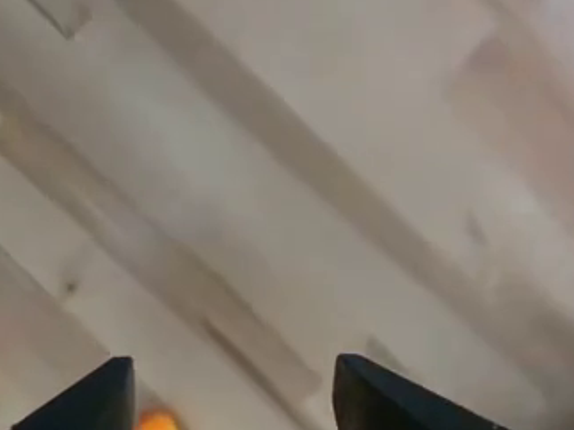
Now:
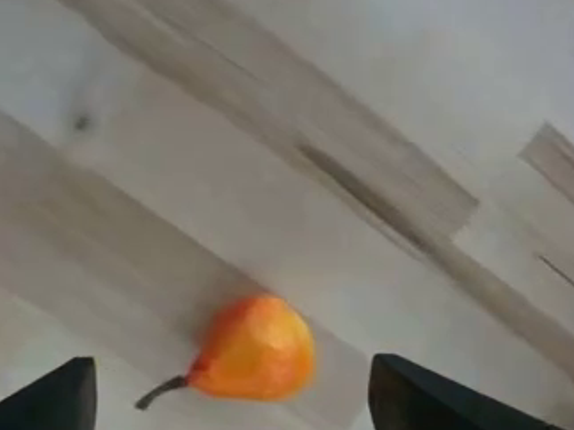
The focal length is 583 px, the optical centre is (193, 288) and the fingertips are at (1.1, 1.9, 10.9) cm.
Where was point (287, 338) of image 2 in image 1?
out of view
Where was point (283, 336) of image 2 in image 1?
out of view
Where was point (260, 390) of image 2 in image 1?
out of view
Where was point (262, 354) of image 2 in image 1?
out of view
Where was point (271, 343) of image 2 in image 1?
out of view
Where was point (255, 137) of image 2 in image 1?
[176, 315]
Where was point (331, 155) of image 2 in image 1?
[224, 334]
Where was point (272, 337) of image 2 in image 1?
out of view
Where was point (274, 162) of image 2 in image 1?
[186, 332]
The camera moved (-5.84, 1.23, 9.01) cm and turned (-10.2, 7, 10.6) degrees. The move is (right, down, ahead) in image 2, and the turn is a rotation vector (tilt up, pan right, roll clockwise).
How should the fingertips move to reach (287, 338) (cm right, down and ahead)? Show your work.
In image 1: out of view, so can't triangulate
Depth by eye ≈ 15.5 cm
Right of the camera = (x - centre x) × depth / focal length = (287 - 193) × 15.5 / 583 = 2.5 cm
Down from the camera = (y - centre y) × depth / focal length = (338 - 288) × 15.5 / 583 = 1.3 cm
From the fingertips = (right, down, depth) - fingertips = (2.5, 1.3, 15.5) - (1.1, 1.9, 10.9) = (1.4, -0.6, 4.6) cm
Between the fingers? no
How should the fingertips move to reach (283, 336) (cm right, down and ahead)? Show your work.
In image 1: out of view, so can't triangulate
Depth by eye ≈ 15.5 cm
Right of the camera = (x - centre x) × depth / focal length = (283 - 193) × 15.5 / 583 = 2.4 cm
Down from the camera = (y - centre y) × depth / focal length = (336 - 288) × 15.5 / 583 = 1.3 cm
From the fingertips = (right, down, depth) - fingertips = (2.4, 1.3, 15.5) - (1.1, 1.9, 10.9) = (1.3, -0.6, 4.6) cm
Between the fingers? no
